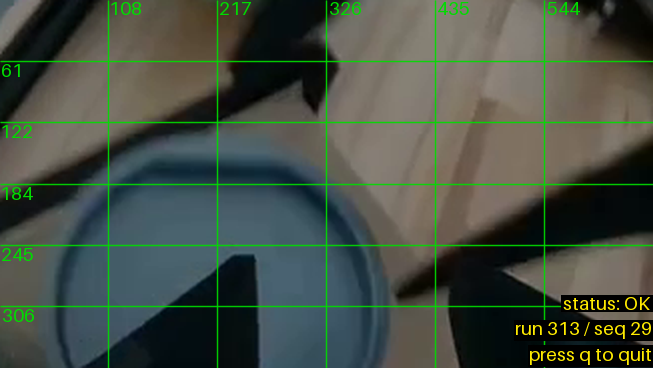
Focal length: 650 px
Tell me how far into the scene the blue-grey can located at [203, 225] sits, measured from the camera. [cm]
approximately 12.6 cm

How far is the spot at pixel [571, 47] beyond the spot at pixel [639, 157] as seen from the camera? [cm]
approximately 35.5 cm

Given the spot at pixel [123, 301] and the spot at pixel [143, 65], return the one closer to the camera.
the spot at pixel [123, 301]

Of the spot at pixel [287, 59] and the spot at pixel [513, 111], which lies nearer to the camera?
the spot at pixel [287, 59]

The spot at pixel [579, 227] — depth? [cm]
approximately 12.8 cm

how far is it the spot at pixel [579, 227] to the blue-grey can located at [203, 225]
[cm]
approximately 7.3 cm

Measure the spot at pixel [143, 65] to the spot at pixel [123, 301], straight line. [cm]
approximately 29.5 cm

